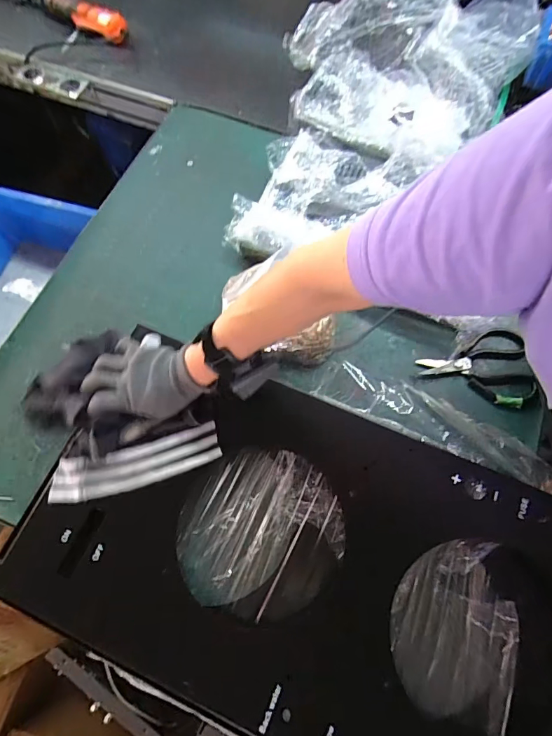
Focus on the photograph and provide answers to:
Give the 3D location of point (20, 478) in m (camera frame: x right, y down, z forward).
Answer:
(-0.337, 0.147, 0.541)

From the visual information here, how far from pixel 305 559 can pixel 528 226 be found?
422 mm

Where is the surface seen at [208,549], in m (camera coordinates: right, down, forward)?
(-0.082, 0.224, 0.493)

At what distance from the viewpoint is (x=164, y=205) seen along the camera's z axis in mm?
721

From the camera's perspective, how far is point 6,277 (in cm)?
111.7

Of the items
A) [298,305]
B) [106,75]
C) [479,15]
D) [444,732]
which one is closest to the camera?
[298,305]

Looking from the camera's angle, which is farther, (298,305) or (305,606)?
(305,606)

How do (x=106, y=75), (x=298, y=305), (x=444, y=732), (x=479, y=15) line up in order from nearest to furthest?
(x=298, y=305) → (x=444, y=732) → (x=479, y=15) → (x=106, y=75)

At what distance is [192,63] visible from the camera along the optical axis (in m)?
0.877

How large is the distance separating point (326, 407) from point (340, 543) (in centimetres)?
16.6

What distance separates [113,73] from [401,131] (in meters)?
0.625

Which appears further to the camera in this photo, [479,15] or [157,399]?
[479,15]

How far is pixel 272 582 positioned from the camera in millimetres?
473

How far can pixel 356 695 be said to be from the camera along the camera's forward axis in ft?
1.378

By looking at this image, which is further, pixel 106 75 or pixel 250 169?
pixel 106 75

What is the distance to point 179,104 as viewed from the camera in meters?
0.791

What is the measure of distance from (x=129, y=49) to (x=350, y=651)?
1191 millimetres

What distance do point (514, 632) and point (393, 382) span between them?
32.2cm

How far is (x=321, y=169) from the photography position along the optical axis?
0.647 metres

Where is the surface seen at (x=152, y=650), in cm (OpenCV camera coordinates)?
(-13.6, 31.3, 44.4)

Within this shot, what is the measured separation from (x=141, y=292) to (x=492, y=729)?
0.706 meters

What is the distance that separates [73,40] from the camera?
2.924ft

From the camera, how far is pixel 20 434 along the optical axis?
565 mm
